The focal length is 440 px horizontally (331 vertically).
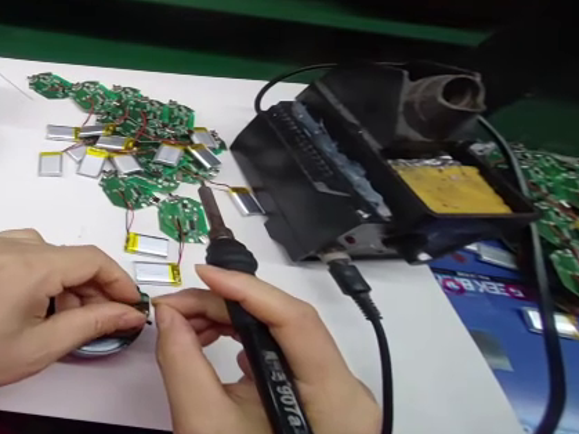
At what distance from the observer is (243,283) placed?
210 millimetres

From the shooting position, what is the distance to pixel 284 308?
0.21 meters

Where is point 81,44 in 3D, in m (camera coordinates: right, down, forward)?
(-0.240, -0.300, 0.508)

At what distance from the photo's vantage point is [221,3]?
62.9cm

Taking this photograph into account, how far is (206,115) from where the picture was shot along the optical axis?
1.394 ft

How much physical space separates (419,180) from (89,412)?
264 millimetres

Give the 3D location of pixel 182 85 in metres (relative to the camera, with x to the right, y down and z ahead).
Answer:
(-0.085, -0.166, 0.421)

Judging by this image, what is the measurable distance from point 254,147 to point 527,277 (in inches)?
8.71

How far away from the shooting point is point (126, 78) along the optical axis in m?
0.40

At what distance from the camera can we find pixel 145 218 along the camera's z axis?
0.34 m

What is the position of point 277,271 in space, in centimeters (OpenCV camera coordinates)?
(-1.0, 5.2, 38.0)

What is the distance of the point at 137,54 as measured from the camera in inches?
22.37

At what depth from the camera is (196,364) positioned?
0.698 feet

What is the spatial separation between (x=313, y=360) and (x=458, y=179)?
7.85 inches

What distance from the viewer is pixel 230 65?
2.128ft
